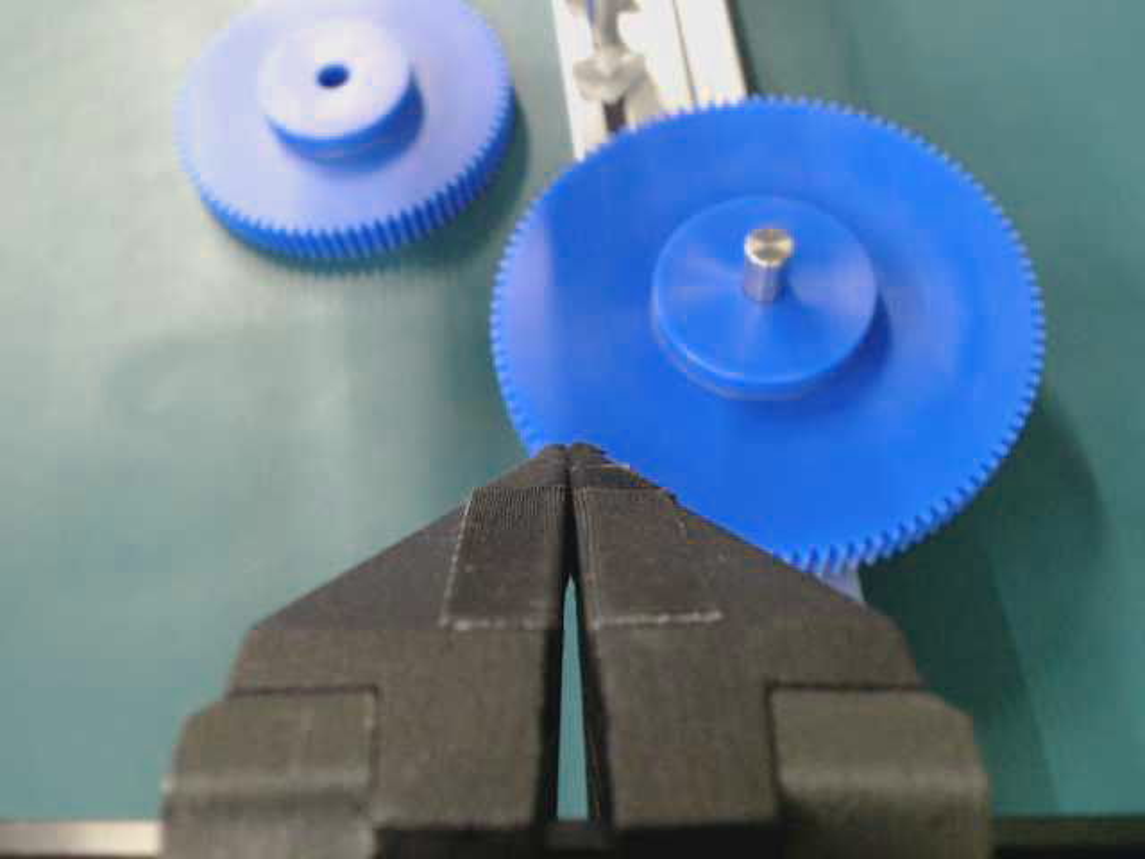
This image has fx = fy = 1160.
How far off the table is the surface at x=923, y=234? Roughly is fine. 53mm
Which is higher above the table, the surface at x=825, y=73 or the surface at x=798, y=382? the surface at x=798, y=382
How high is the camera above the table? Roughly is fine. 323mm
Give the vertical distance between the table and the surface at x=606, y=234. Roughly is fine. 54mm
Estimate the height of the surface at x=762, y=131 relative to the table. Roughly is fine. 54mm
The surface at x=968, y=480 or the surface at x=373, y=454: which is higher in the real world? the surface at x=968, y=480
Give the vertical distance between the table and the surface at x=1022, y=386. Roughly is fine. 53mm
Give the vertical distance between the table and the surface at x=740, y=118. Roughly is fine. 54mm
